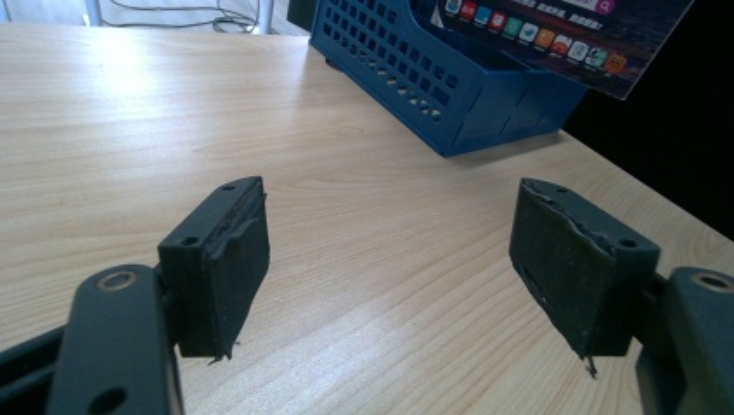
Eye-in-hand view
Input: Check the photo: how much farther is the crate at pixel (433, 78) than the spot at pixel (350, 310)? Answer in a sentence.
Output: Taking the spot at pixel (350, 310) as the reference, the crate at pixel (433, 78) is farther away by 14.8cm.
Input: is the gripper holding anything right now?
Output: no, it's empty
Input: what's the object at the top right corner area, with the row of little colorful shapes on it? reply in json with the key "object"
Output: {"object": "dark panel or box with a row of colorful app-style icons"}
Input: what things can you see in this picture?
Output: a wooden table, a blue plastic basket, a dark printed panel with colorful icons, some cables in the background and two black gripper fingers.
